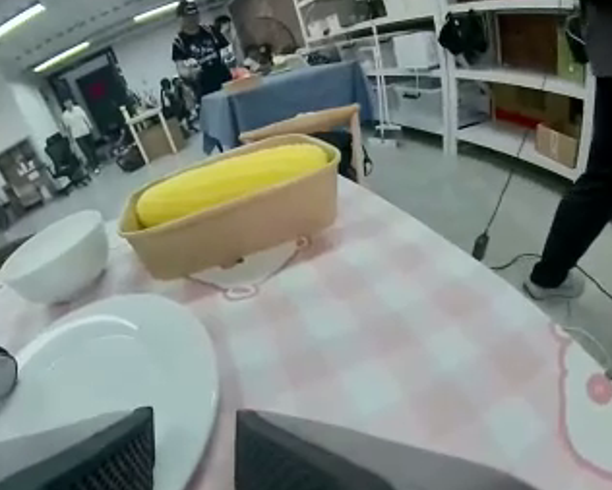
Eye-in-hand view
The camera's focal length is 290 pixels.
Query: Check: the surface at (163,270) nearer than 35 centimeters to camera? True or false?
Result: true
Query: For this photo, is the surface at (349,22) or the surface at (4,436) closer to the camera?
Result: The surface at (4,436) sits closer.
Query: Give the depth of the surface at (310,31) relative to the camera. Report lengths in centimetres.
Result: The depth is 317.9 centimeters.
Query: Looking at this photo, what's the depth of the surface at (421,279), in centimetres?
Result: Looks like 16.7 centimeters.
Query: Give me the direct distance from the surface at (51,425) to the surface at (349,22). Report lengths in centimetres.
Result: Around 345.5 centimeters, point to point.
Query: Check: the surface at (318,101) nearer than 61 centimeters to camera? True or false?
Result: false
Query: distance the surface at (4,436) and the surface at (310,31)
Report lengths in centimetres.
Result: approx 404.7 centimeters
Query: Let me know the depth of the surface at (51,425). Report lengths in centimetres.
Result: The surface at (51,425) sits about 9.8 centimeters away.
